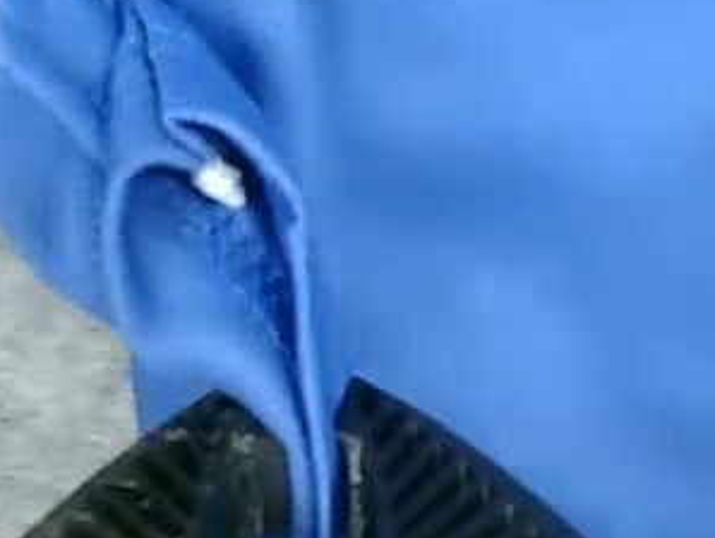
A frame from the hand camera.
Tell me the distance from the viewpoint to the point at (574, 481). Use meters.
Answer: 0.173 m.
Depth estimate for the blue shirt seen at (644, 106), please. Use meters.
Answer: 0.151 m.
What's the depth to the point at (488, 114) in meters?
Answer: 0.150 m.
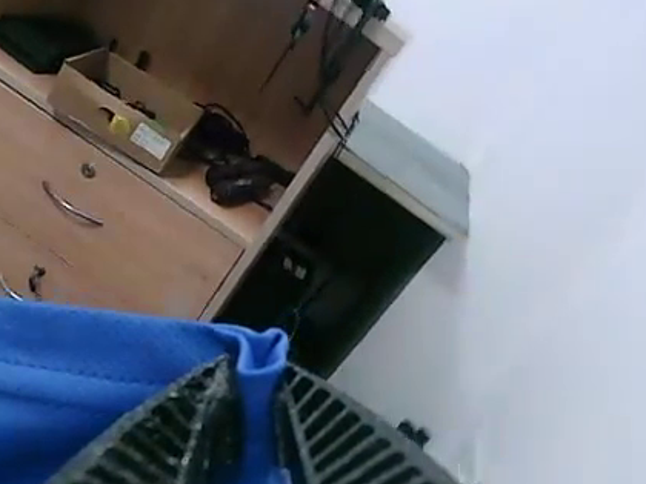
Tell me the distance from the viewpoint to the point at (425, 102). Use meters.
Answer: 1.693 m.
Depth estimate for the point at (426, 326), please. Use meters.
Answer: 1.406 m.
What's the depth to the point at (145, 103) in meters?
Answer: 0.986 m.
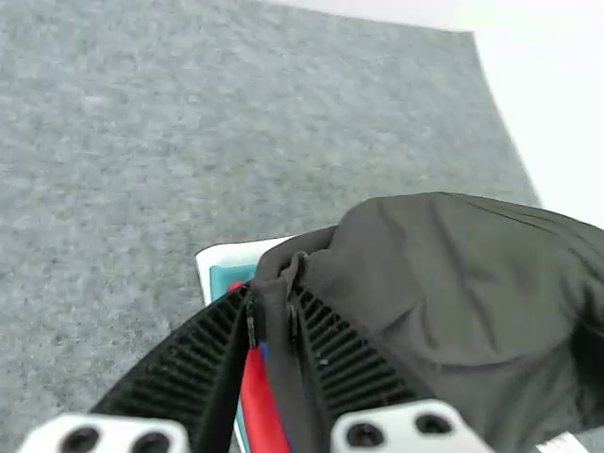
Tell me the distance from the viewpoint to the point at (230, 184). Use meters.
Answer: 0.370 m.
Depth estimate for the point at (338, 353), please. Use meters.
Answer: 0.095 m.
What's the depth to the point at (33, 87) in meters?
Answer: 0.333 m.
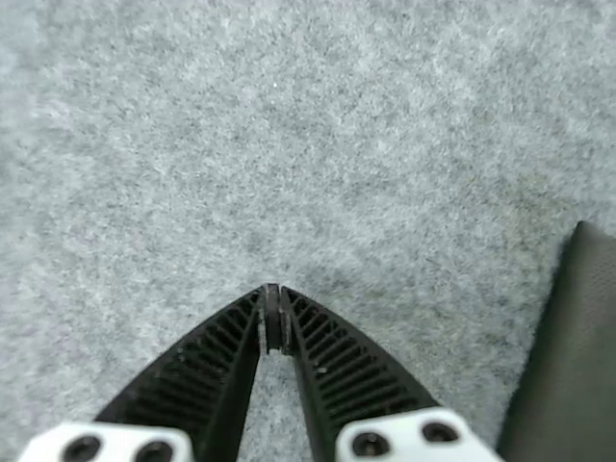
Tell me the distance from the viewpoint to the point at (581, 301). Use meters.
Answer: 0.142 m.
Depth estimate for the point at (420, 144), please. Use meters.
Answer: 0.148 m.
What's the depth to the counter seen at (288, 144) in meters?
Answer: 0.145 m.
